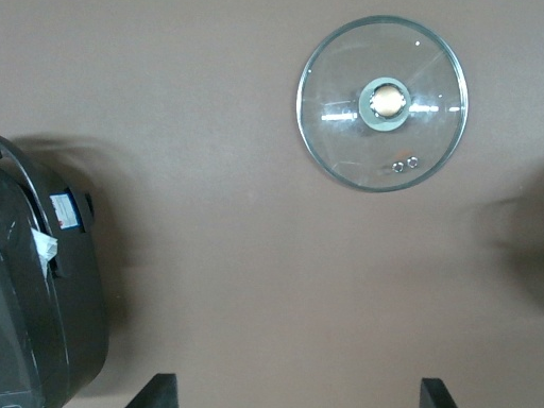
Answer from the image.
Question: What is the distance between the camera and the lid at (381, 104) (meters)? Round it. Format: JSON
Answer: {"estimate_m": 0.55}

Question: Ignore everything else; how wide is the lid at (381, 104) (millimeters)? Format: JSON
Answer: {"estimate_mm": 241}

